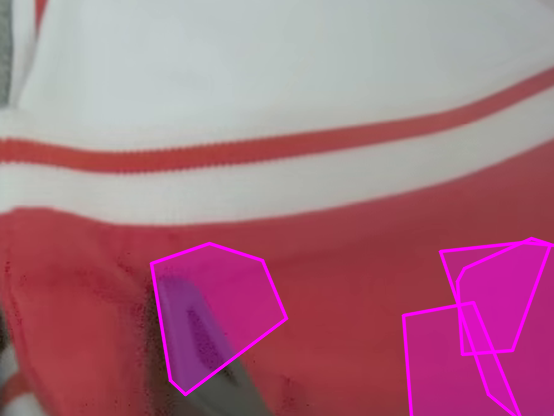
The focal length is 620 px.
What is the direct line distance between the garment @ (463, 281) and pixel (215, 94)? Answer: Approximately 64 mm
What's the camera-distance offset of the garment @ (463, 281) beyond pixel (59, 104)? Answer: Approximately 27 mm
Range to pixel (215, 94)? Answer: Approximately 135 mm
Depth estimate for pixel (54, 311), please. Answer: Approximately 99 mm
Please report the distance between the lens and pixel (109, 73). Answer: Approximately 124 mm
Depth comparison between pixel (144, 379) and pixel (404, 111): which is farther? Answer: Pixel (404, 111)
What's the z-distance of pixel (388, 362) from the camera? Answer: Approximately 127 mm
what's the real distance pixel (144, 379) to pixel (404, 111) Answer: Approximately 87 mm
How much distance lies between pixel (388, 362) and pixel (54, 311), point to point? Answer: Approximately 65 mm
